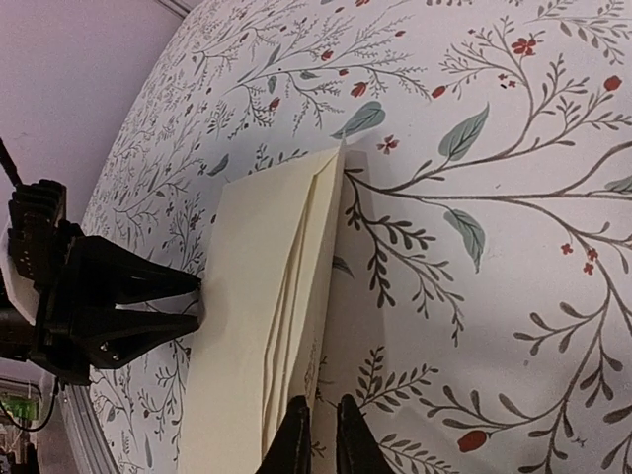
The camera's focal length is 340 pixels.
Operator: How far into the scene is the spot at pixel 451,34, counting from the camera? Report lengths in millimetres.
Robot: 153 millimetres.
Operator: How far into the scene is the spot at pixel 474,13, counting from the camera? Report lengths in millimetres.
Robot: 147 millimetres.
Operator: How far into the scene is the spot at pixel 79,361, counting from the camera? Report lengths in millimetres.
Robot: 174 millimetres.
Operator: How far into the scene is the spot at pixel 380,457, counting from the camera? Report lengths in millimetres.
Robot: 62 millimetres.
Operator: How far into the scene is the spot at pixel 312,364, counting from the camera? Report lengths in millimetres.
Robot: 140 millimetres.
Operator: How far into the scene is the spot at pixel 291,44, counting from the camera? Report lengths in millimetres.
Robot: 254 millimetres.
